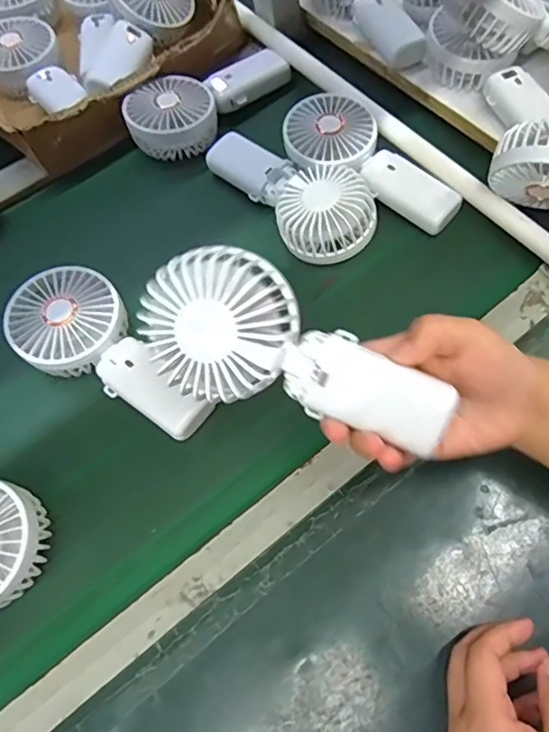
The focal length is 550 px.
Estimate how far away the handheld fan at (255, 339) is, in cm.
31.2
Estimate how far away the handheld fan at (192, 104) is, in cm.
57.1
